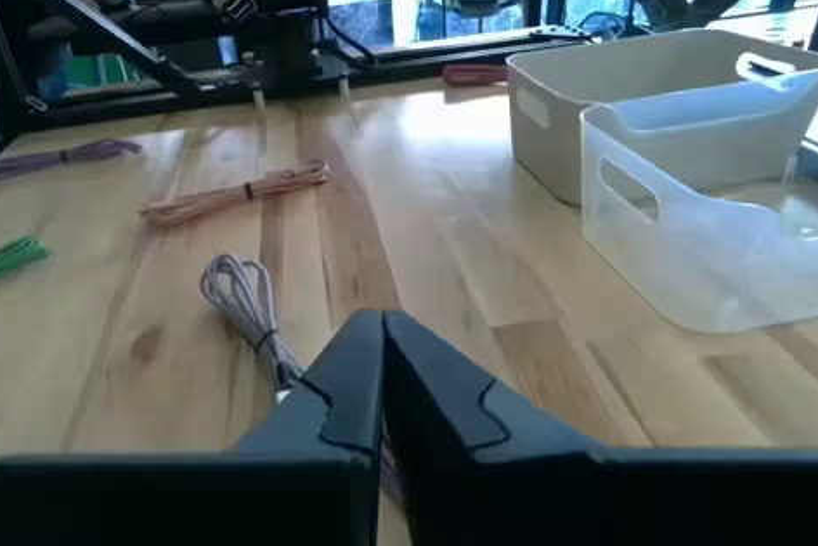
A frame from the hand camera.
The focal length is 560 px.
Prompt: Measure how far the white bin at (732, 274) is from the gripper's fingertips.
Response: 23.5 centimetres

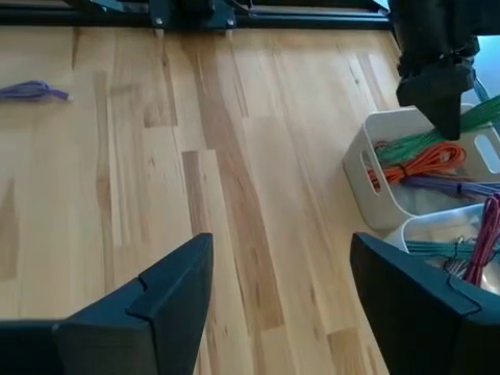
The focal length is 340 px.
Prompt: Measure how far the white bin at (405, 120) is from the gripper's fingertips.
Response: 40.2 centimetres

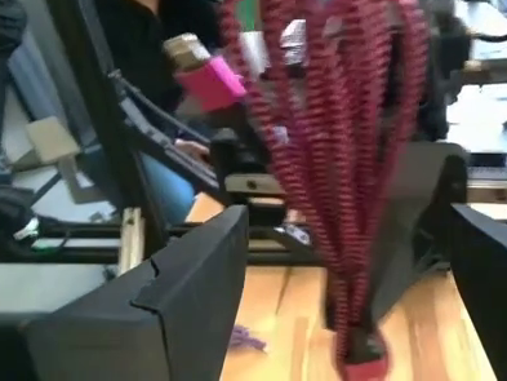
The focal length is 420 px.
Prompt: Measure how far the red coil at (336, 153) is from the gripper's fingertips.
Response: 1.8 centimetres

